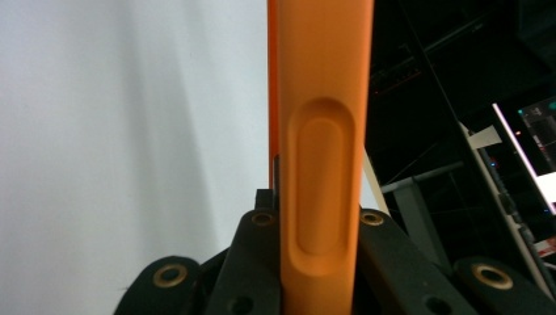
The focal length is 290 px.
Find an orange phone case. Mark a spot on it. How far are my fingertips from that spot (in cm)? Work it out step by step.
Where the fingertips would meet: at (299, 173), depth: about 11.2 cm
Orange phone case: at (323, 25), depth: about 3.9 cm
Forward = object depth - fingertip depth = 3.9 - 11.2 = -7.3 cm
Right of the fingertips: about -0.3 cm
Down from the fingertips: about -2.4 cm
Straight-line distance = sqrt(forward^2 + right^2 + down^2) = sqrt((-7.3)^2 + (-0.3)^2 + (-2.4)^2) = 7.7 cm
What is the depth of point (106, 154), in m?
0.178
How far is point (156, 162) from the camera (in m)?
0.201
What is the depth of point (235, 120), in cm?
28.1
